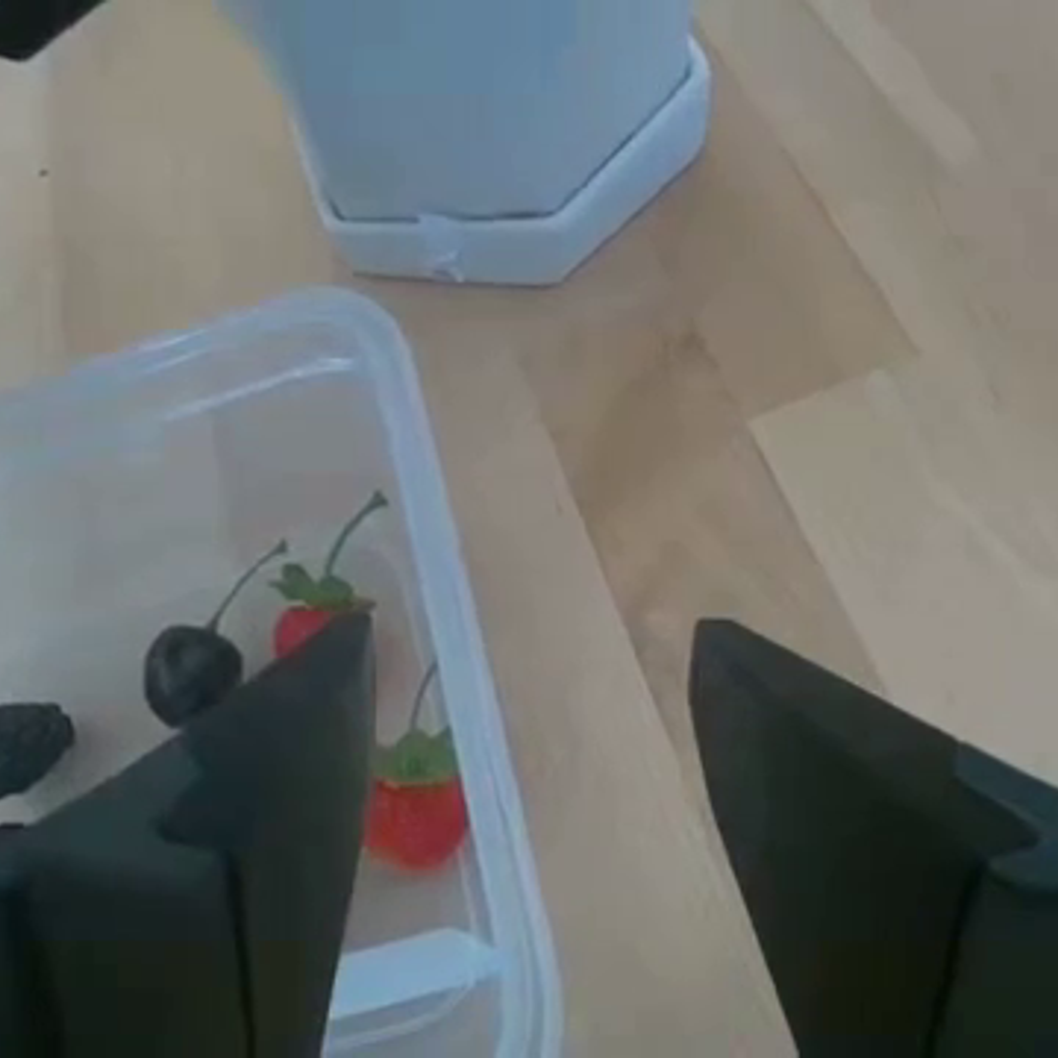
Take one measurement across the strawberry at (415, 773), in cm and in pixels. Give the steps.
Physical size ≈ 3.9 cm
Edge pixels: (415, 697), (415, 871)
Size in the image = 871 − 697 = 174 px
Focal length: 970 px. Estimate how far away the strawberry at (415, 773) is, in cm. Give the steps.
Depth = focal length × physical size / size in the image = 970 × 3.9 / 174 = 21.7 cm
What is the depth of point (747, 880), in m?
0.093
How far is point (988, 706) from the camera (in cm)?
19.8
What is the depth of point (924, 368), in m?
0.235
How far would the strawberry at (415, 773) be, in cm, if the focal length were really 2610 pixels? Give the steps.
Depth = focal length × physical size / size in the image = 2610 × 3.9 / 174 = 58.5 cm
